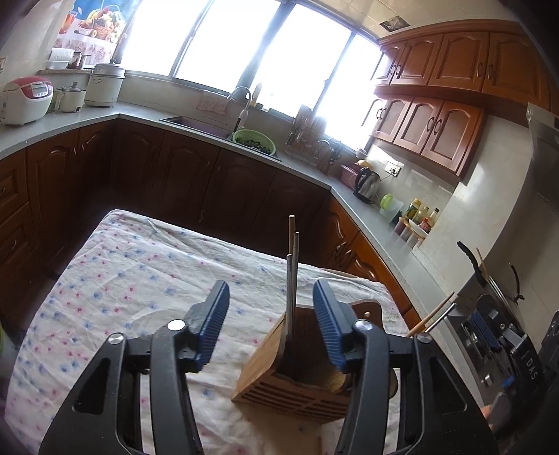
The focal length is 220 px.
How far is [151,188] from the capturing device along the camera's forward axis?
1.22 metres

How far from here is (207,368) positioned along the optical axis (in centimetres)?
23.1

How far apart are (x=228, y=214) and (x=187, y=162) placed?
16.59 inches

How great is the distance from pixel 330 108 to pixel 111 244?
2.00m

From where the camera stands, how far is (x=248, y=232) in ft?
4.75

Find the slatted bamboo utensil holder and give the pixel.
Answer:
[297,378]

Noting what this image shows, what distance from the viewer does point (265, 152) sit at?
1398mm

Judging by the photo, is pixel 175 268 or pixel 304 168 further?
pixel 304 168

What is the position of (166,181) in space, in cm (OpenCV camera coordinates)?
(-64.0, -29.8, 121.3)

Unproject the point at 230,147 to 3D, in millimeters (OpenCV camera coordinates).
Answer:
(-218, -465, 1144)

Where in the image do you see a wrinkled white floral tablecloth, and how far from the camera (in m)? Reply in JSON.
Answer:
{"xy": [140, 280], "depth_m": 0.295}

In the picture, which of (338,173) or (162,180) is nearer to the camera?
(162,180)

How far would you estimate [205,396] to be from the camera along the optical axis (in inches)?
7.73

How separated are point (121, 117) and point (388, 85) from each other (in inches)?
72.27

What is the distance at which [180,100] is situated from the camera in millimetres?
1413

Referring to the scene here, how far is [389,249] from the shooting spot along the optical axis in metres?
0.79

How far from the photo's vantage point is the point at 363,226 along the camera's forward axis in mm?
914

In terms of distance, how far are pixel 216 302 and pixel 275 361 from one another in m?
0.10

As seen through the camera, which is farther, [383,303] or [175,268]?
[383,303]
